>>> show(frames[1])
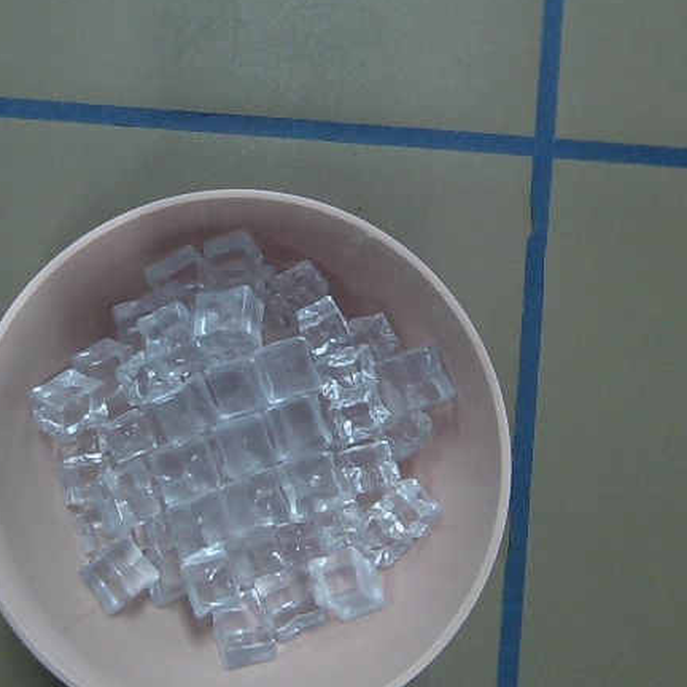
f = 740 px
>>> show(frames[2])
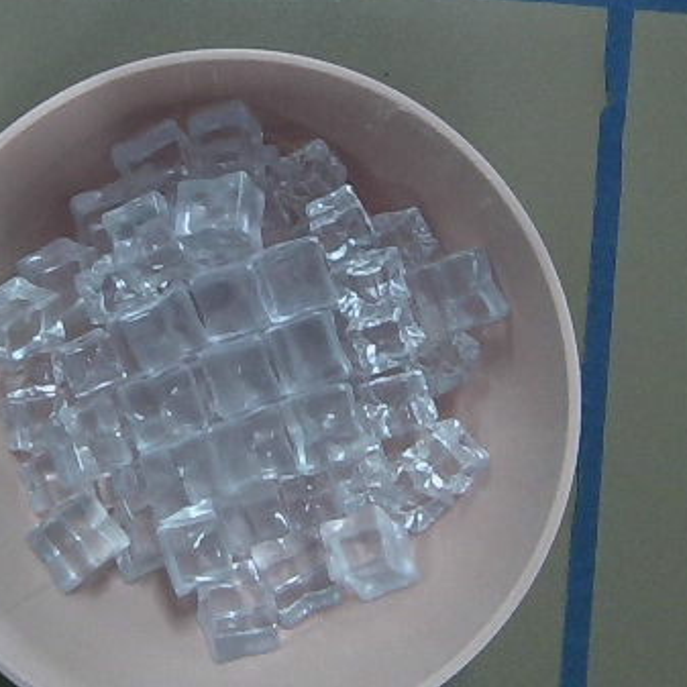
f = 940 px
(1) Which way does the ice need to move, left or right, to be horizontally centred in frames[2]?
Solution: right
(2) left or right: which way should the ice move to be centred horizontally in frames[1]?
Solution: right
